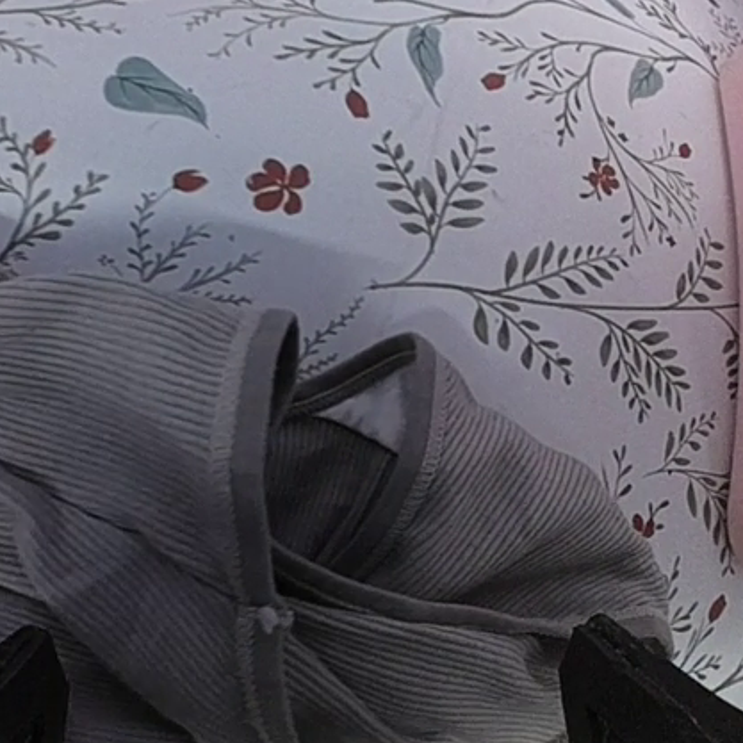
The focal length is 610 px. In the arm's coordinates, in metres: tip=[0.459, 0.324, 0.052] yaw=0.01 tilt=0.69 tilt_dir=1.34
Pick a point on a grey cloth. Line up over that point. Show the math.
Grey cloth: pixel (328, 578)
Where the gripper would land: (308, 654)
Gap right in the picture ≈ 0.004 m
Gap up in the picture ≈ 0.014 m
Picture right, in the arm's axes = (cos(yaw), sin(yaw)) = (cos(0.01), sin(0.01)) = (1.000, 0.010)
Picture up, in the arm's axes = (-sin(yaw), cos(yaw)) = (-0.010, 1.000)
Move = gap right * picture right + gap up * picture up = 0.004 * (1.000, 0.010) + 0.014 * (-0.010, 1.000) = (0.004, 0.014) m
Goal = tip + move = (0.459, 0.324) + (0.004, 0.014) = (0.463, 0.338) m
Length of the move = sqrt(0.004^2 + 0.014^2) = 0.015 m
Already lined up (within 0.02 m)? 0.015 < 0.02, so yes
